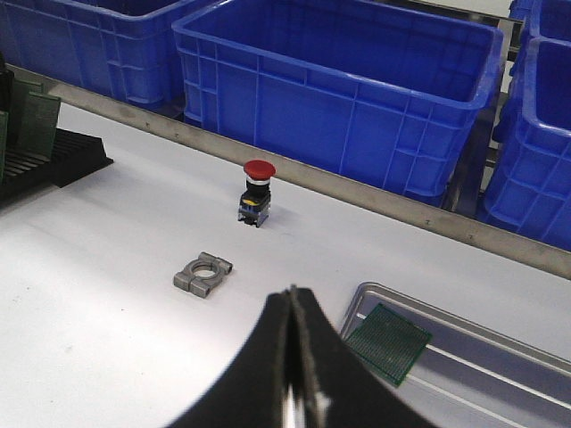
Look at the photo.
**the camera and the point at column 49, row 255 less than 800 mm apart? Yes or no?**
Yes

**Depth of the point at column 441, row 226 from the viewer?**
Roughly 587 mm

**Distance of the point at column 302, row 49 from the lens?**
Roughly 865 mm

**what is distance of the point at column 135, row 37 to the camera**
Roughly 642 mm

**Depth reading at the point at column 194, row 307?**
Roughly 425 mm

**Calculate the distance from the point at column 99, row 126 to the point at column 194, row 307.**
Roughly 430 mm

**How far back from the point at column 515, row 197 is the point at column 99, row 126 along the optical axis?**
Roughly 184 mm

